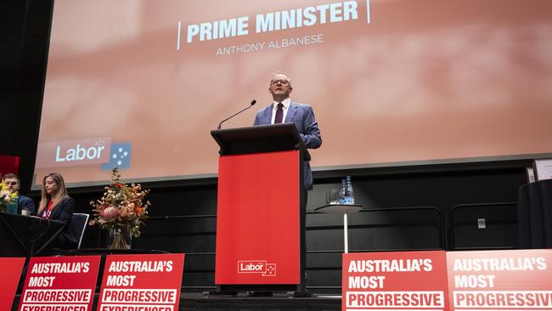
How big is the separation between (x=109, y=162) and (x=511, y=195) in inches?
131

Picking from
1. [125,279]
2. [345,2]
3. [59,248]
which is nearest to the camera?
[125,279]

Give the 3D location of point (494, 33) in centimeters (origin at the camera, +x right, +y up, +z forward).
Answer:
(160, 89, 391)

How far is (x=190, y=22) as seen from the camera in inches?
188

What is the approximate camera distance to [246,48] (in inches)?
179

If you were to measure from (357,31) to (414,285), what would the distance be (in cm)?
313

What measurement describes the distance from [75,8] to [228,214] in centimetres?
411

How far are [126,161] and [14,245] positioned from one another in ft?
5.51

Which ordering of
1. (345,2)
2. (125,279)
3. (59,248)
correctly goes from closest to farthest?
1. (125,279)
2. (59,248)
3. (345,2)

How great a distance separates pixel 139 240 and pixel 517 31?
3.56 m

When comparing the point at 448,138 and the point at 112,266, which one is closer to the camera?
the point at 112,266

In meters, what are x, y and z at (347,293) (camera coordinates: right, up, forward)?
(0.20, -0.38, 1.48)

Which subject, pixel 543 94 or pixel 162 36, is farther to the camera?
pixel 162 36

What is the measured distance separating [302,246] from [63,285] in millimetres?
844

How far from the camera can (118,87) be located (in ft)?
16.1

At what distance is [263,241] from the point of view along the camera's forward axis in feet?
6.35

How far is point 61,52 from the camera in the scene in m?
5.24

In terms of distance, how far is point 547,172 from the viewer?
3533 millimetres

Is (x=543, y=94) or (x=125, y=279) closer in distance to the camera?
(x=125, y=279)

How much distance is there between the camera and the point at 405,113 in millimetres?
4008

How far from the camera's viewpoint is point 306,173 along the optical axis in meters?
2.79

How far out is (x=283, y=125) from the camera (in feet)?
6.70

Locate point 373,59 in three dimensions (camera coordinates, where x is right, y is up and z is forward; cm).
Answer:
(76, 74, 415)
